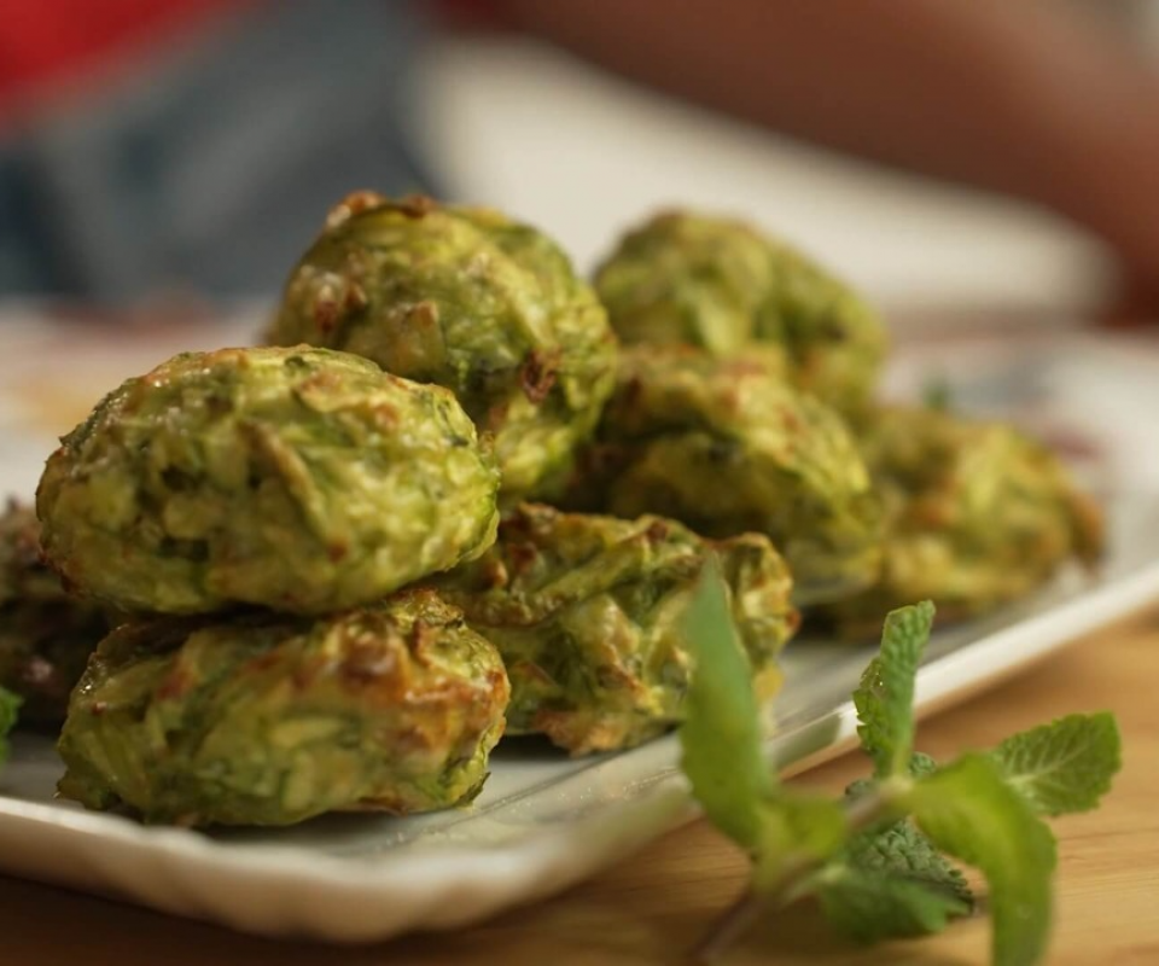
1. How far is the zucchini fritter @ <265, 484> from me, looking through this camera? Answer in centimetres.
Roughly 33.7 centimetres.
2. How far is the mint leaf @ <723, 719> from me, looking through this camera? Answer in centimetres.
Roughly 32.4 centimetres.
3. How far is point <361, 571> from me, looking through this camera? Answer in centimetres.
Roughly 33.9 centimetres.
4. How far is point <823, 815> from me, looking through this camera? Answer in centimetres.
Roughly 31.9 centimetres.
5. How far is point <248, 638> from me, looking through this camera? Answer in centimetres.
Roughly 34.6 centimetres.
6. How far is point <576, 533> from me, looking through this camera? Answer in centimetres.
Roughly 40.5 centimetres.
